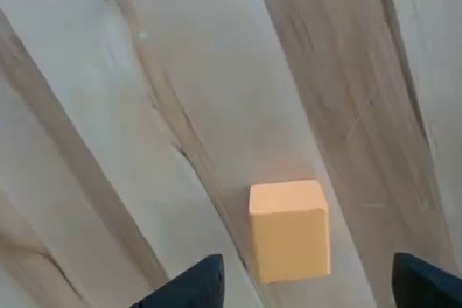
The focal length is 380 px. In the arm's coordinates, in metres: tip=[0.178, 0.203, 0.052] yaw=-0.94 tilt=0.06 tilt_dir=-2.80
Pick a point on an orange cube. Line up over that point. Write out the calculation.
Orange cube: at (288, 230)
Spot straight below the gripper: (308, 221)
Error right in the image ≈ -0.007 m
Error up in the image ≈ -0.003 m
Image right, in the arm's axes = (cos(yaw), sin(yaw)) = (cos(-0.94), sin(-0.94)) = (0.590, -0.808)
Image up, in the arm's axes = (-sin(yaw), cos(yaw)) = (0.808, 0.590)
Move = error right × image right + error up × image up = -0.007 × (0.590, -0.808) + (-0.003) × (0.808, 0.590) = (-0.007, 0.004) m
Target = tip + move = (0.178, 0.203) + (-0.007, 0.004) = (0.171, 0.207) m
Distance to move = √((-0.007)² + 0.004²) = 0.008 m
Lined up already (within 0.02 m)? 0.008 < 0.02, so yes
